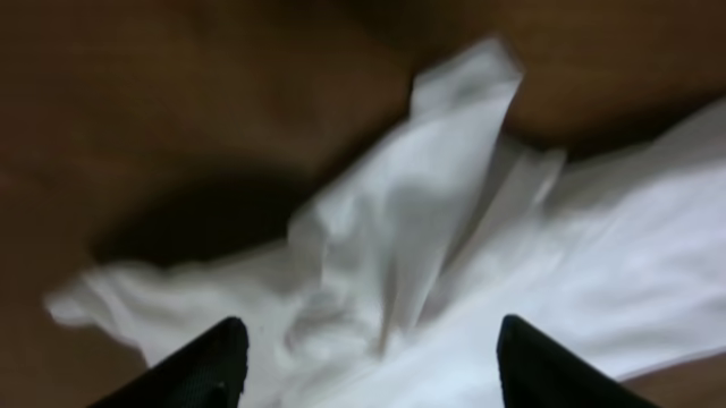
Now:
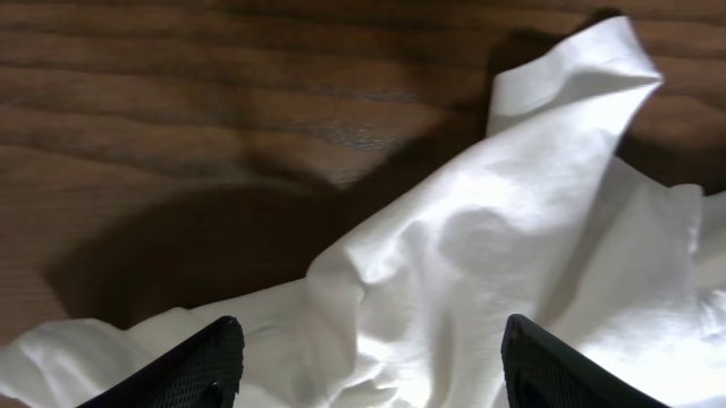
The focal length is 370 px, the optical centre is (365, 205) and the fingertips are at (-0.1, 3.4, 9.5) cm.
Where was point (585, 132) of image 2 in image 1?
[473, 128]
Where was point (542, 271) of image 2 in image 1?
[452, 223]
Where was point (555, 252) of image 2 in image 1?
[460, 210]
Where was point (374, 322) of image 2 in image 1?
[338, 263]
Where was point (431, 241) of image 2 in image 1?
[376, 207]
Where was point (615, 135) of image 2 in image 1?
[495, 128]
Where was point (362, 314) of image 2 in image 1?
[329, 257]
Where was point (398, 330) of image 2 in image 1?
[356, 269]
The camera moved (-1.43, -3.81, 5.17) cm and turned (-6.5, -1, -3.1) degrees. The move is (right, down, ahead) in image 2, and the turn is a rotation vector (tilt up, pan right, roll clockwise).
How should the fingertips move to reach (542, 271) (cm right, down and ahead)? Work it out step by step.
In image 1: (452, 223)
Lens distortion: small
Corrected for the turn = (452, 223) rotated by (6.5, 1, 3.1) degrees = (459, 186)
Disparity in y = 186 - 271 = -85 px
Pixels from centre = 186 - 205 = -19 px
Depth = (focal length * move down - pixels from centre * move ahead) / disparity = (370 * (-3.81) - (-19) * 5.17) / (-85) = (-1409.7 - (-98.23)) / (-85) = -1311.47 / (-85) = 15.4 cm
Right of the camera = (x - centre x) * depth / focal length = (542 - 365) * 15.4 / 370 = 7.4 cm
Down from the camera = (y - centre y) * depth / focal length = (271 - 205) * 15.4 / 370 = 2.7 cm
Offset = (right, down, depth) - fingertips = (7.4, 2.7, 15.4) - (-0.1, 3.4, 9.5) = (7.5, -0.7, 5.9) cm
Is that point where the fingertips would close? no
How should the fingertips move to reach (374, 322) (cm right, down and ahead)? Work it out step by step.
In image 1: (338, 263)
Lens distortion: small
Corrected for the turn = (338, 263) rotated by (6.5, 1, 3.1) degrees = (343, 219)
Disparity in y = 219 - 322 = -103 px
Pixels from centre = 219 - 205 = 14 px
Depth = (focal length * move down - pixels from centre * move ahead) / disparity = (370 * (-3.81) - 14 * 5.17) / (-103) = (-1409.7 - 72.38) / (-103) = -1482.08 / (-103) = 14.4 cm
Right of the camera = (x - centre x) * depth / focal length = (374 - 365) * 14.4 / 370 = 0.4 cm
Down from the camera = (y - centre y) * depth / focal length = (322 - 205) * 14.4 / 370 = 4.6 cm
Offset = (right, down, depth) - fingertips = (0.4, 4.6, 14.4) - (-0.1, 3.4, 9.5) = (0.5, 1.2, 4.9) cm
Is that point where the fingertips would close? no
